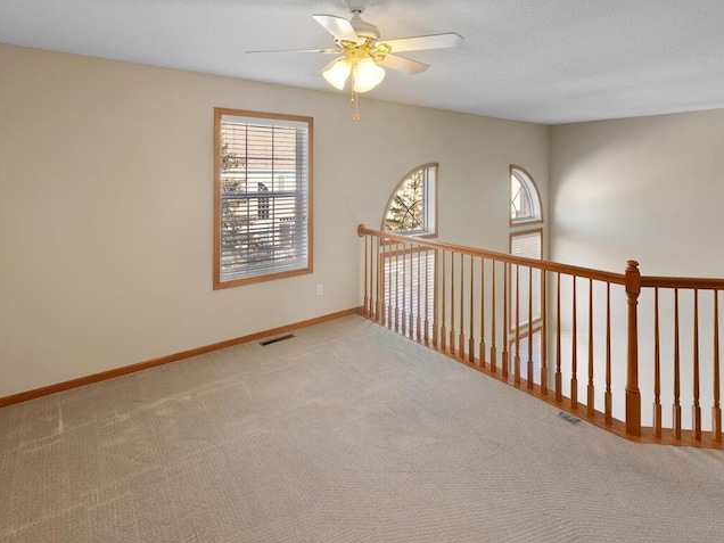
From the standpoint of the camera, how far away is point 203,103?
360cm

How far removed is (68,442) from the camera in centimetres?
251

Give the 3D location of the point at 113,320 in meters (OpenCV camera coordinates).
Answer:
(-1.83, 0.36, 3.35)

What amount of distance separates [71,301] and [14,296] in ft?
1.04

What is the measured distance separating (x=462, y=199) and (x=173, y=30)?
4150 mm

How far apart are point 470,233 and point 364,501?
15.0 feet

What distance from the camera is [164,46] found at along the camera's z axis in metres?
2.85

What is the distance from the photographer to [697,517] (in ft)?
6.38

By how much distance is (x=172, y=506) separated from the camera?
2026mm

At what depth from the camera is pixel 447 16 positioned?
94.1 inches

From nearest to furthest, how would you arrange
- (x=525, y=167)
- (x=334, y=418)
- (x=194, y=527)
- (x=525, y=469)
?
(x=194, y=527) < (x=525, y=469) < (x=334, y=418) < (x=525, y=167)

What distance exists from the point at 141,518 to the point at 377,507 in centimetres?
101

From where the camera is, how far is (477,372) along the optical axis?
3.45 metres

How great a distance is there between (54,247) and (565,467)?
11.1ft

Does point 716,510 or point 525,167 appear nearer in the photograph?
point 716,510

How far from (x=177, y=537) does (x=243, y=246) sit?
2.55m

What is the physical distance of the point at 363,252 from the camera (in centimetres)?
488

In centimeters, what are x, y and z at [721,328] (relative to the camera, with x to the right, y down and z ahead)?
(426, 67, 543)

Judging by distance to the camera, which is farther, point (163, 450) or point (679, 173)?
point (679, 173)

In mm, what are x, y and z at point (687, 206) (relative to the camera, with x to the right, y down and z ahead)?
(3980, -795, 5609)

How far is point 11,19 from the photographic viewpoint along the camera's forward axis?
7.88 ft

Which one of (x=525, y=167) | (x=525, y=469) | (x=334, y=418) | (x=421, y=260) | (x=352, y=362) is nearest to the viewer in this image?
(x=525, y=469)

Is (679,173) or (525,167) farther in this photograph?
(525,167)
